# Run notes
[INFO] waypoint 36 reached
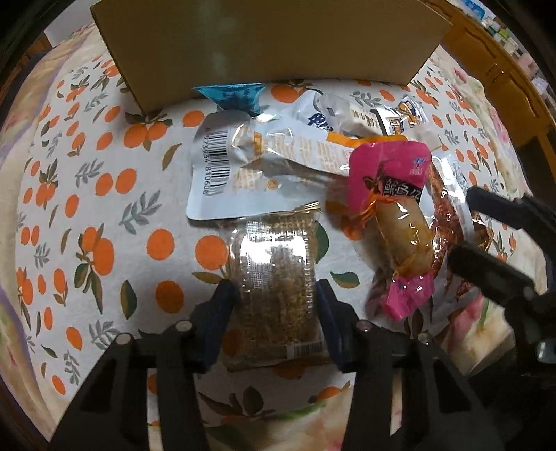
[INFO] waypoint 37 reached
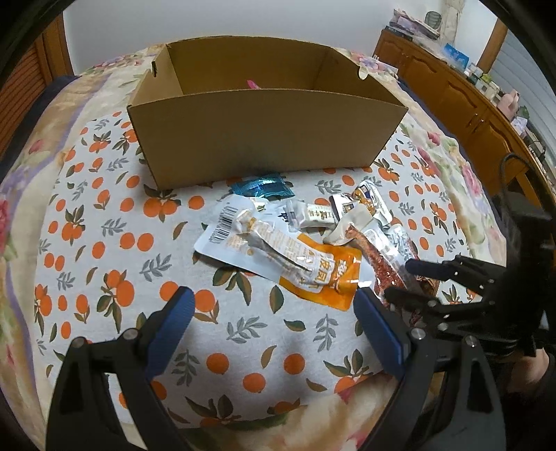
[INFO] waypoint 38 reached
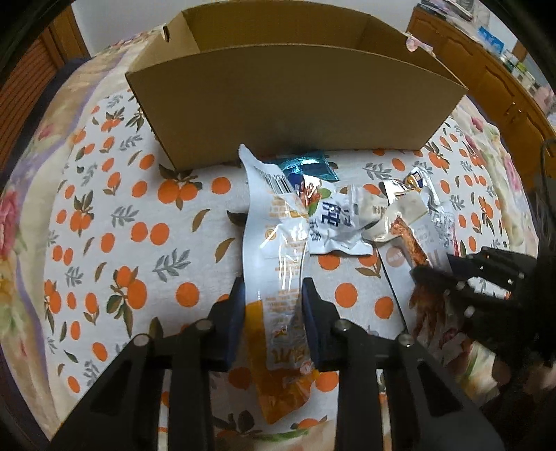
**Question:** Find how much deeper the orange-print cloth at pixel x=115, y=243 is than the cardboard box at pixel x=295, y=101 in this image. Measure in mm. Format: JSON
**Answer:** {"result_mm": 29}

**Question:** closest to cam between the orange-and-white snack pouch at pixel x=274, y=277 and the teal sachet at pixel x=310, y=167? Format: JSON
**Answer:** {"result": "orange-and-white snack pouch"}

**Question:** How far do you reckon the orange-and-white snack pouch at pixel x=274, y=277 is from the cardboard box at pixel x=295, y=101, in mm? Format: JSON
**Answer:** {"result_mm": 129}

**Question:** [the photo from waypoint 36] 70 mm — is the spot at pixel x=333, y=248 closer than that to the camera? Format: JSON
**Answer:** {"result": false}

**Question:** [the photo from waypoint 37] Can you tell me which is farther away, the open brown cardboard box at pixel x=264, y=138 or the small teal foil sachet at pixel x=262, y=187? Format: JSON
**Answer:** {"result": "small teal foil sachet"}

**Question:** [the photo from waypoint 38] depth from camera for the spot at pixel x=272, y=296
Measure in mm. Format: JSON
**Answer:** {"result_mm": 112}

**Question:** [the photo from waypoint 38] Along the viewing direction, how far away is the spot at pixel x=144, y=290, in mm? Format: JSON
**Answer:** {"result_mm": 159}

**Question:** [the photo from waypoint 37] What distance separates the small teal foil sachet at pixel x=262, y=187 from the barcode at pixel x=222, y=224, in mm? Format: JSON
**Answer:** {"result_mm": 67}

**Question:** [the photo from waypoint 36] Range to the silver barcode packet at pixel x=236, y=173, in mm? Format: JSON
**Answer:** {"result_mm": 121}

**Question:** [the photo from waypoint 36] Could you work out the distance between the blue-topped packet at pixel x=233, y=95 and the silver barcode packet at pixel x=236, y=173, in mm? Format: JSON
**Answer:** {"result_mm": 47}

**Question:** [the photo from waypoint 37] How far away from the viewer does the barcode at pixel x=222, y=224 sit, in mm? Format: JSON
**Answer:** {"result_mm": 203}

